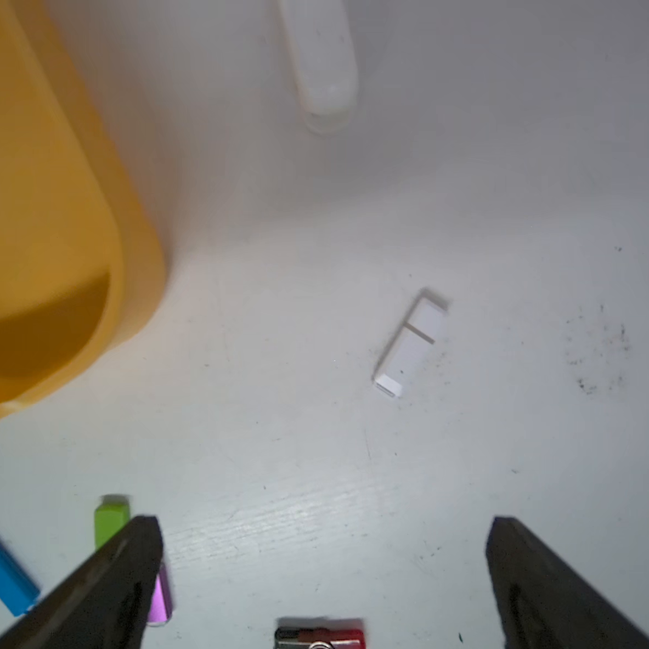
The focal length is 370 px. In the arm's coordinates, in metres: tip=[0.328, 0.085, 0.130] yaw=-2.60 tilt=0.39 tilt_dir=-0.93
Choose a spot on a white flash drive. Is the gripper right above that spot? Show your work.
White flash drive: pixel (410, 345)
Spot straight below the gripper: (322, 404)
Offset right in the image ≈ 0.049 m
Offset up in the image ≈ 0.033 m
Image right, in the arm's axes = (cos(yaw), sin(yaw)) = (cos(-2.60), sin(-2.60)) = (-0.857, -0.516)
Image up, in the arm's axes = (-sin(yaw), cos(yaw)) = (0.516, -0.857)
Move = offset right × image right + offset up × image up = 0.049 × (-0.857, -0.516) + 0.033 × (0.516, -0.857) = (-0.025, -0.054) m
Goal = tip + move = (0.328, 0.085) + (-0.025, -0.054) = (0.303, 0.031) m
Length of the move = √((-0.025)² + (-0.054)²) = 0.060 m
Lined up (within 0.02 m)? 0.060 ≥ 0.02, so no
